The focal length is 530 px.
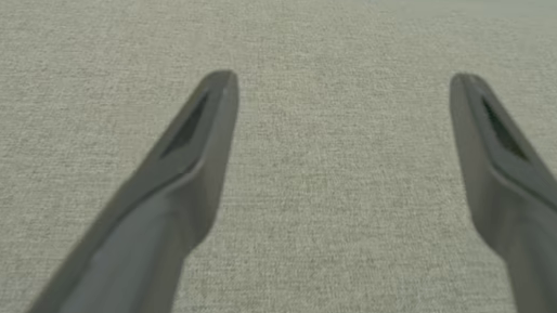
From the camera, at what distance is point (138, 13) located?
0.36m

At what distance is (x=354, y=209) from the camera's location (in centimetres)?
24.1

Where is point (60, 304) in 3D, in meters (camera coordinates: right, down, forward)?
(-0.025, 0.017, 0.067)

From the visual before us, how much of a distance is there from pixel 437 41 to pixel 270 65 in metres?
0.13

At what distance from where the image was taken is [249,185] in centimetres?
24.6

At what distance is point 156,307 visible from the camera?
0.08 m

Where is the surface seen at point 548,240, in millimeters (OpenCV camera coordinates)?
(36, 11, 70)

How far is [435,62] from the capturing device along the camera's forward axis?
33.6 centimetres

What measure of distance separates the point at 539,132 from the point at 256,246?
0.17 m

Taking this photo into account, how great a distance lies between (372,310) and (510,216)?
0.14 meters

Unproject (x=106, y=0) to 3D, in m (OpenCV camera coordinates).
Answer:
(-0.121, -0.111, 0.372)

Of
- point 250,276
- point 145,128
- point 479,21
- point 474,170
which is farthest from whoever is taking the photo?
point 479,21

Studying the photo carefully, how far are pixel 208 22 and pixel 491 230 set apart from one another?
0.30 m

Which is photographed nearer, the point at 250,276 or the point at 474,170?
the point at 474,170

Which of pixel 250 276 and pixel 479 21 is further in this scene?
pixel 479 21

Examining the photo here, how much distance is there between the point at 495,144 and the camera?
3.31 inches

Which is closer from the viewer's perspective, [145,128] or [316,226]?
[316,226]

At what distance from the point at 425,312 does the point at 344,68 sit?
0.16 m

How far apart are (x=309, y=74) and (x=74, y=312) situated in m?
0.26

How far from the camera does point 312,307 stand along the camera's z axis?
20.9 centimetres

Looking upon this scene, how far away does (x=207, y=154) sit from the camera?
3.44 inches

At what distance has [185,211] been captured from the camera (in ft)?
0.28

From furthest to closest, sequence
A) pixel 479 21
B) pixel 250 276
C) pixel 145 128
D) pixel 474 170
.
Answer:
pixel 479 21
pixel 145 128
pixel 250 276
pixel 474 170
